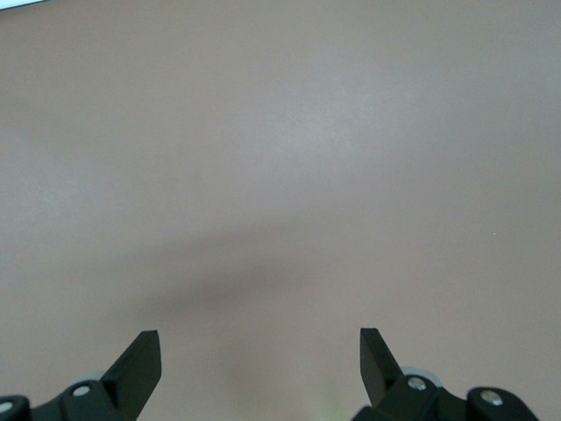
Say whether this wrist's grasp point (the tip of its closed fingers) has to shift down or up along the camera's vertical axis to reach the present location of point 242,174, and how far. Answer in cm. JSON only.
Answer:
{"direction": "up", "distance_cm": 12.9}

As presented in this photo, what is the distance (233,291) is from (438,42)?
0.60m

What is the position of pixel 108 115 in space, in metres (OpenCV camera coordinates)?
(-0.324, -0.180, 0.627)

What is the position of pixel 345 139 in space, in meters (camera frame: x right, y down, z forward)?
(0.117, -0.133, 0.629)

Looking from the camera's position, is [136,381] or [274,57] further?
[274,57]

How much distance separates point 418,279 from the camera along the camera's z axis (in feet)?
2.16

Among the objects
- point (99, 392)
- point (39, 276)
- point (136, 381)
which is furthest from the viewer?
point (39, 276)

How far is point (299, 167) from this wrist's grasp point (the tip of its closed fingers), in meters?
0.49

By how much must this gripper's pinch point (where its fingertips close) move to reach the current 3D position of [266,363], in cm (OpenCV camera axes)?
(-2.1, 24.5, 51.5)

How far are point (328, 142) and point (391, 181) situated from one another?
0.14 meters

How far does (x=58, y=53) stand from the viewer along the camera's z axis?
2.015ft

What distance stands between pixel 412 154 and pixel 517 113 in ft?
0.68

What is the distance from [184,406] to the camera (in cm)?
69.0

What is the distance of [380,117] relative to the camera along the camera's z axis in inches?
24.54

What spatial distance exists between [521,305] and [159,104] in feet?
2.62

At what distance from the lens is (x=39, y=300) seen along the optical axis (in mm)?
668

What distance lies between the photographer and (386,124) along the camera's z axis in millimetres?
625

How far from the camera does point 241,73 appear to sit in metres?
0.62

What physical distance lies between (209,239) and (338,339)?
323 mm

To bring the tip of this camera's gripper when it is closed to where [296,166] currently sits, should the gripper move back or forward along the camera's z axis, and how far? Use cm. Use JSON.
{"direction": "forward", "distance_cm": 47.1}

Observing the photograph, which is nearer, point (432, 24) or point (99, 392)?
point (99, 392)

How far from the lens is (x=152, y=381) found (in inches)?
5.56

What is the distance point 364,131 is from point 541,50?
347mm

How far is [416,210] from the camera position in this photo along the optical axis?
642 millimetres

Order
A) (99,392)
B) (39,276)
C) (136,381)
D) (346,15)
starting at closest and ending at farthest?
(99,392)
(136,381)
(346,15)
(39,276)

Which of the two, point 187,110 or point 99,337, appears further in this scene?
point 99,337

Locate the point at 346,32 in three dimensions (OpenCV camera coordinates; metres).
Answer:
(0.115, -0.322, 0.607)
